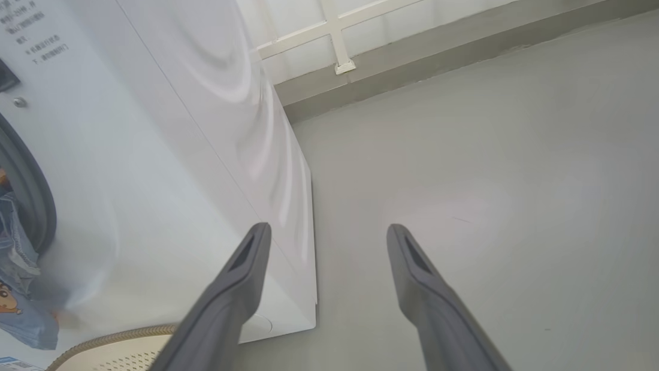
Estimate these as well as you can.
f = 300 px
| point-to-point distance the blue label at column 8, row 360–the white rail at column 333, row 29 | 121.0 centimeters |
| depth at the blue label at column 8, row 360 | 44.9 centimeters |
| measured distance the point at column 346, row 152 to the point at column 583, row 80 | 63.2 centimeters |
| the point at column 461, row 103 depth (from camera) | 86.7 centimeters |
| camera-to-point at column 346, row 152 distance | 86.4 centimeters |
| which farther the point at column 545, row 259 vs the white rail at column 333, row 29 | the white rail at column 333, row 29 |
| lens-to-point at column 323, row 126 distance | 102.6 centimeters |
